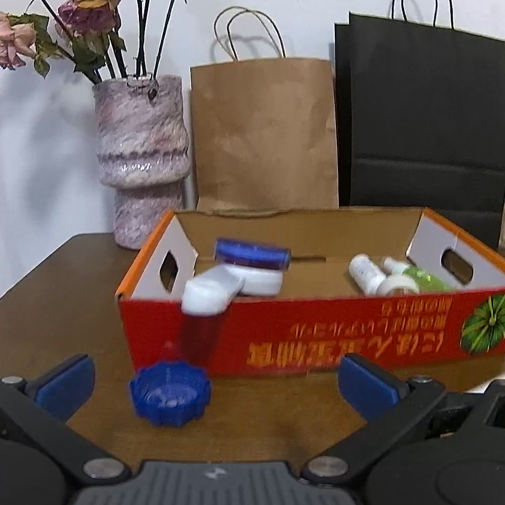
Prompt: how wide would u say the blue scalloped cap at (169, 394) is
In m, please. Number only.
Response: 0.052

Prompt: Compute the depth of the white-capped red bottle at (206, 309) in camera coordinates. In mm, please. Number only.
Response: 201

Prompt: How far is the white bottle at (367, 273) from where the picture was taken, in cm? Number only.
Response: 37.0

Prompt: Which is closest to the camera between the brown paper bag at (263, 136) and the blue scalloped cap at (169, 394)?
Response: blue scalloped cap

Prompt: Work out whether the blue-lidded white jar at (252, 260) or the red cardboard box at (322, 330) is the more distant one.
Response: blue-lidded white jar

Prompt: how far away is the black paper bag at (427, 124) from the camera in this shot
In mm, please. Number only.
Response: 428

